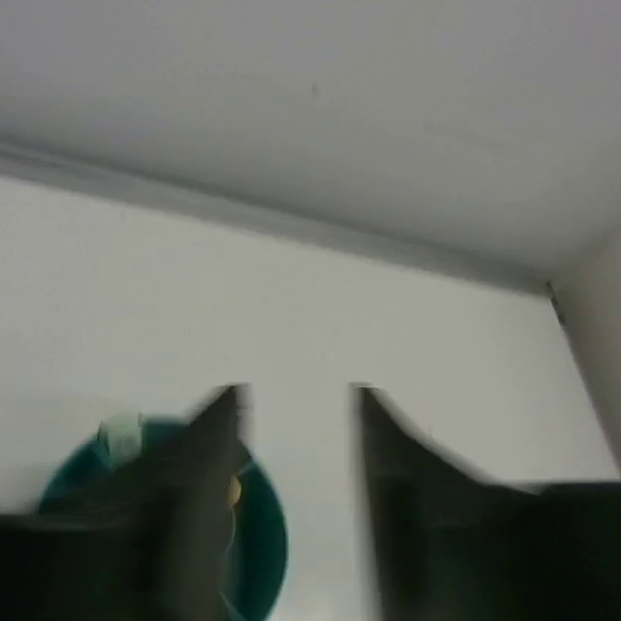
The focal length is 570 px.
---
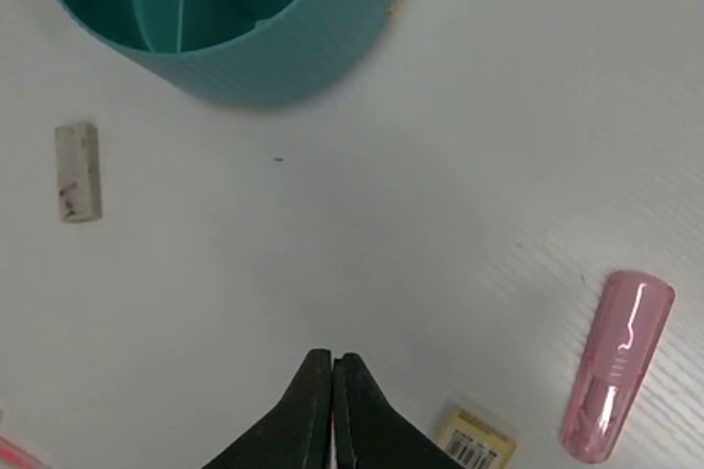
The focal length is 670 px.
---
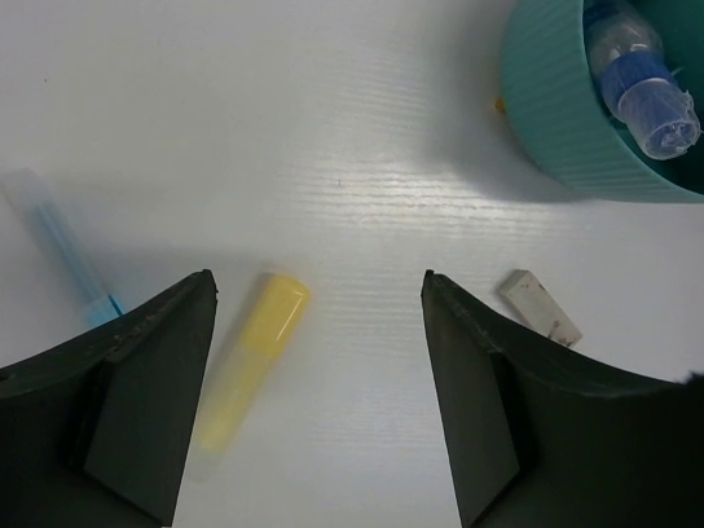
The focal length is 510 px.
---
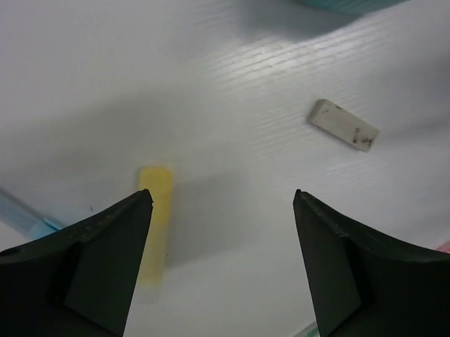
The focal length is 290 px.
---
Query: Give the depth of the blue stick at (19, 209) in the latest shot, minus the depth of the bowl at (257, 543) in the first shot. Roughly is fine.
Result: -6 inches
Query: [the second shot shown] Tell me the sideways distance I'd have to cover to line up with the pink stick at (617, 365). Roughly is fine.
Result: right: 5 inches
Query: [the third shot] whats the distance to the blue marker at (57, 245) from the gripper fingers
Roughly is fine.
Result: 7 inches
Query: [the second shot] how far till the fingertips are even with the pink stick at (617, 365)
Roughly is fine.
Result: 3 inches
